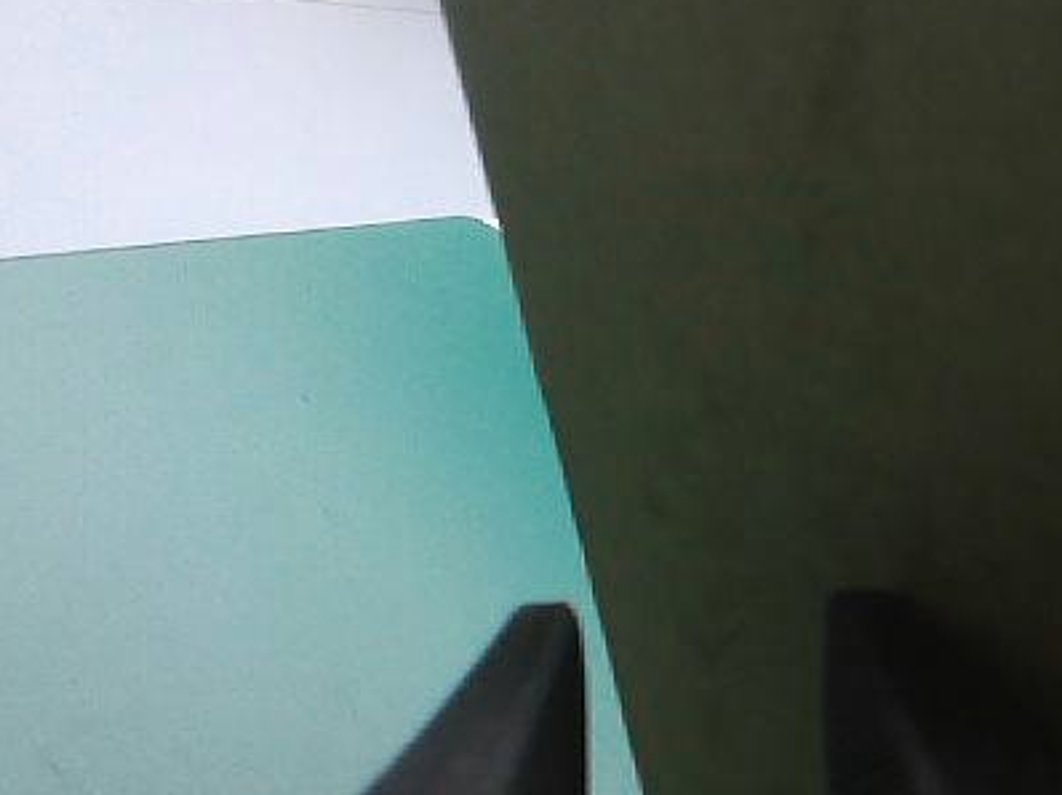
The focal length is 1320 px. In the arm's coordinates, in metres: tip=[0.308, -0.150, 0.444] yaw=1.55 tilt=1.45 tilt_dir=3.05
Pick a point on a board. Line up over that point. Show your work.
Board: at (916, 252)
Where the gripper would land: (708, 692)
Error right in the picture ≈ -0.009 m, ignoring height (the point only appears right of the landing spot because of the viewpoint)
Error up in the picture ≈ -0.001 m
Picture right, in the arm's axes = (cos(yaw), sin(yaw)) = (cos(1.55), sin(1.55)) = (0.021, 1.000)
Picture up, in the arm's axes = (-sin(yaw), cos(yaw)) = (-1.000, 0.021)
Move = error right × picture right + error up × picture up = -0.009 × (0.021, 1.000) + (-0.001) × (-1.000, 0.021) = (0.001, -0.009) m
Target = tip + move = (0.308, -0.150) + (0.001, -0.009) = (0.309, -0.159) m
Length of the move = √(0.001² + (-0.009)²) = 0.009 m
Lined up already (within 0.02 m)? 0.009 < 0.02, so yes
